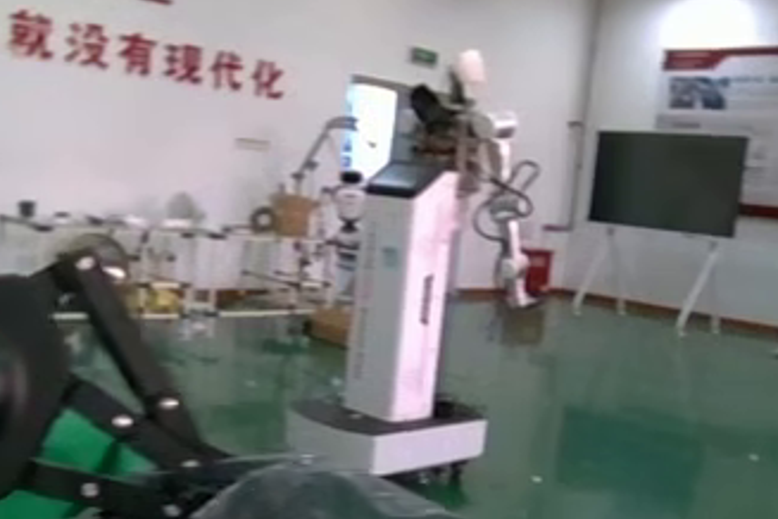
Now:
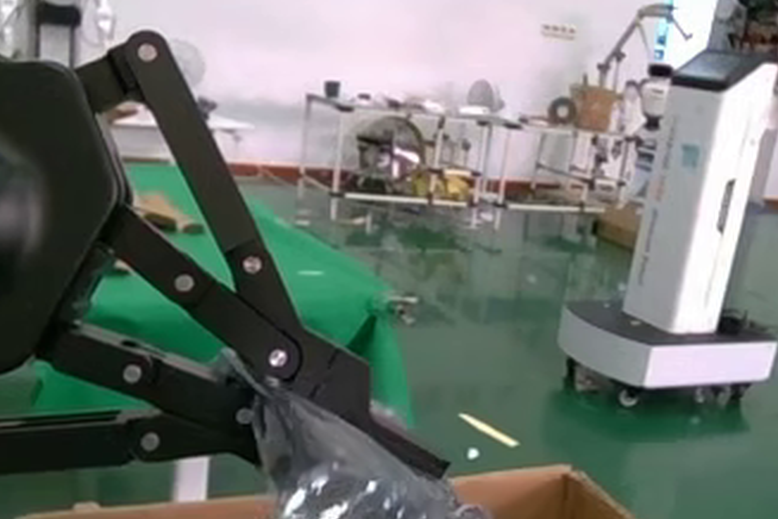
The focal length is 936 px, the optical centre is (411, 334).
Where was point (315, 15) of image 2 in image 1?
[1, 134]
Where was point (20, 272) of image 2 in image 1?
[9, 426]
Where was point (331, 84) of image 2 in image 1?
[26, 204]
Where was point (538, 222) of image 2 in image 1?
[250, 327]
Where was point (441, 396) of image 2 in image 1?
hidden
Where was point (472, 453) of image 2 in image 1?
out of view
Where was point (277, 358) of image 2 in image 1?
[189, 466]
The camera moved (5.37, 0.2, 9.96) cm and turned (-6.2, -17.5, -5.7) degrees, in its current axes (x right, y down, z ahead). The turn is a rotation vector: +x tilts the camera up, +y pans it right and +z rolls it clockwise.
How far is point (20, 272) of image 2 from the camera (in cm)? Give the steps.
In image 1: (9, 426)
Lens distortion: small
Without the rotation = (9, 426) rotated by (6.2, 17.5, 5.7) degrees = (316, 297)
Disparity in x = 316 - 20 = 296 px
Pixels from centre = 316 - 411 = -95 px
Depth = (focal length * move right - pixels from centre * move ahead) / disparity = (936 * 5.37 - (-95) * 9.96) / 296 = (5026.32 - (-946.2)) / 296 = 5972.52 / 296 = 20.2 cm
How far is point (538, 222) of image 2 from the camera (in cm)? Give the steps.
In image 1: (250, 327)
Lens distortion: small
Without the rotation = (250, 327) rotated by (6.2, 17.5, 5.7) degrees = (545, 223)
Disparity in x = 545 - 538 = 7 px, too small to triangulate
Depth by eye: about 645.7 cm
